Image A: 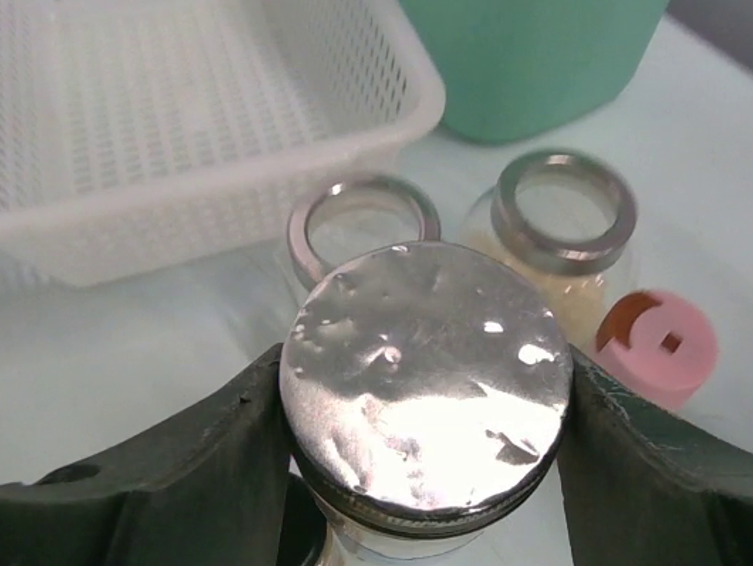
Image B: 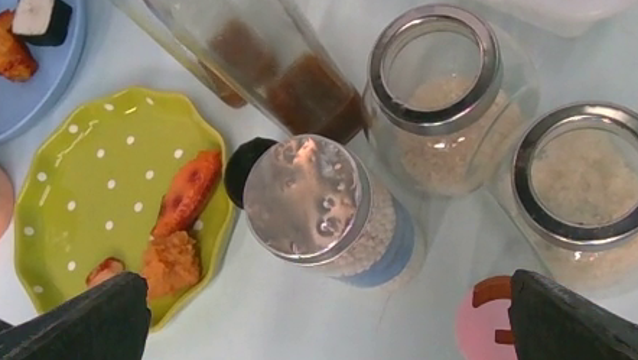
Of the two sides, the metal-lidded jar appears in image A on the right.
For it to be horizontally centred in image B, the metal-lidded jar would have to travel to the left.
